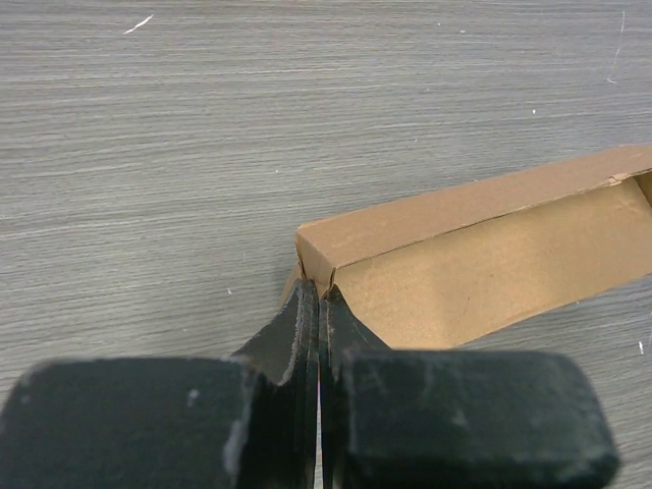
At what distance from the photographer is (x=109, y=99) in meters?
0.26

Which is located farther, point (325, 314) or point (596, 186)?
point (596, 186)

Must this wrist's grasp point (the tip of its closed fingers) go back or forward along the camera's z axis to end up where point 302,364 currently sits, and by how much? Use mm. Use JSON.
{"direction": "back", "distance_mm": 70}

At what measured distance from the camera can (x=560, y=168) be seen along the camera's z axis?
19.0 centimetres

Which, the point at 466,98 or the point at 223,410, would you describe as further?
the point at 466,98

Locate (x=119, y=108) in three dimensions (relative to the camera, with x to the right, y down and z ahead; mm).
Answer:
(-135, -90, 259)

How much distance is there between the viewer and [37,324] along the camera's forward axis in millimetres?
213

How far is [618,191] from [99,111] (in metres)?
0.30

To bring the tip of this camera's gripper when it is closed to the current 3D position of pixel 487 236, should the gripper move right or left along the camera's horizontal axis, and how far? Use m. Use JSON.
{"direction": "right", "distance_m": 0.072}

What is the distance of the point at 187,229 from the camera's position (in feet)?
0.80

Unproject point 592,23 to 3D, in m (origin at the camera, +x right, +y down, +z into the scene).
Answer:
(0.248, -0.208, 0.370)

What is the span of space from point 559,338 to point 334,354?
0.25 m

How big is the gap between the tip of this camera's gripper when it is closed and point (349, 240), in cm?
2.4

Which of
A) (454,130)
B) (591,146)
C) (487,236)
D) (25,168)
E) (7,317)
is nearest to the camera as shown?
(487,236)

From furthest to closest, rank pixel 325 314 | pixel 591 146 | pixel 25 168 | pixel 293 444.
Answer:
1. pixel 591 146
2. pixel 25 168
3. pixel 325 314
4. pixel 293 444

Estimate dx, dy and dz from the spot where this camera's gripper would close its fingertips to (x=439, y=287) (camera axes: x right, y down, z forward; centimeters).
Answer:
(4.8, -0.2, 1.0)

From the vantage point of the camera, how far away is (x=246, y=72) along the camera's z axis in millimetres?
284

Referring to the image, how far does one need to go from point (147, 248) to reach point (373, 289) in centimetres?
14.9

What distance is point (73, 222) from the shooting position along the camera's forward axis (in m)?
0.23

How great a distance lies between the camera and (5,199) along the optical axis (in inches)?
9.01

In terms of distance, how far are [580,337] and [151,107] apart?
1.076 ft

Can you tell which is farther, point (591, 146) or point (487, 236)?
point (591, 146)

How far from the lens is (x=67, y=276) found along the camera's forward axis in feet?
0.73

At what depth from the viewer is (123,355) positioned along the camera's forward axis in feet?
0.71

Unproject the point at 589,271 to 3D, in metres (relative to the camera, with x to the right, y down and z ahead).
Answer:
(0.114, 0.011, 0.173)

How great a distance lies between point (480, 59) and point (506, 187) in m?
0.20

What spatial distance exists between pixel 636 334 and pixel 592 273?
0.16 m
